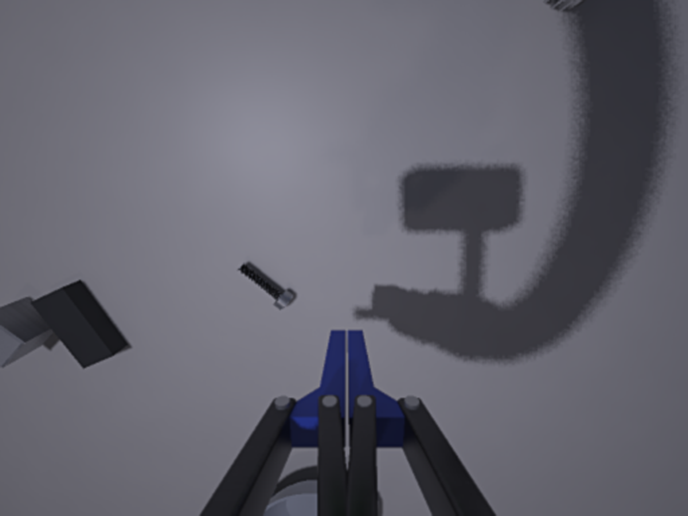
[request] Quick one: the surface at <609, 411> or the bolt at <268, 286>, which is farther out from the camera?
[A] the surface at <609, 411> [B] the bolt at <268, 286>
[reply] A
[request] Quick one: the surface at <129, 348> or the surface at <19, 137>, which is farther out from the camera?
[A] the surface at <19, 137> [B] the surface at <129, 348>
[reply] B
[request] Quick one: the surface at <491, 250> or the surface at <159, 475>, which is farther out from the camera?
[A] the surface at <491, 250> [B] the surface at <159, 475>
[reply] B
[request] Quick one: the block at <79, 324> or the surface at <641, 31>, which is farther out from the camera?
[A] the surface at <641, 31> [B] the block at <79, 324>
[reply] B
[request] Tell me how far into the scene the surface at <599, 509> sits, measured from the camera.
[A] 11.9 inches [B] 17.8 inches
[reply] A
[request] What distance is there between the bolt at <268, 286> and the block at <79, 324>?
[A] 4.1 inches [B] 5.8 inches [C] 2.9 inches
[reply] B
